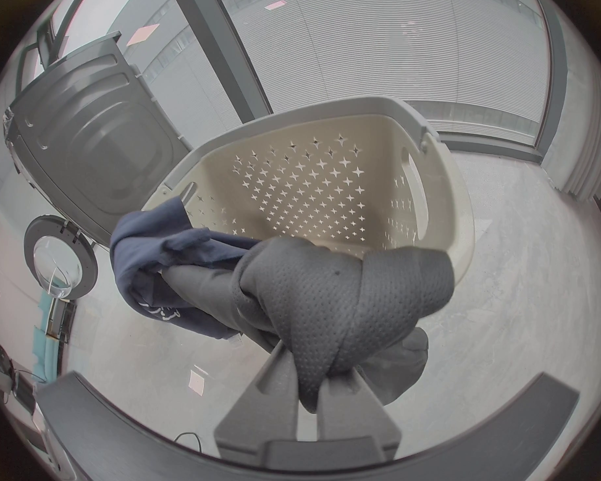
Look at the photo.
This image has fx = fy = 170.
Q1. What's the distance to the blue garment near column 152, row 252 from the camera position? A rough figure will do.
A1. 13 centimetres

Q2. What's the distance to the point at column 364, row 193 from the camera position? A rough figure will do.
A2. 29 centimetres

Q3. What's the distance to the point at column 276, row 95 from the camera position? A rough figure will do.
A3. 62 centimetres

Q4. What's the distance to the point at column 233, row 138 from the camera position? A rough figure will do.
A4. 27 centimetres

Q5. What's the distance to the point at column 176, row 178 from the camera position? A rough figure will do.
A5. 27 centimetres

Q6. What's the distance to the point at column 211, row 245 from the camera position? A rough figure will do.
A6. 21 centimetres

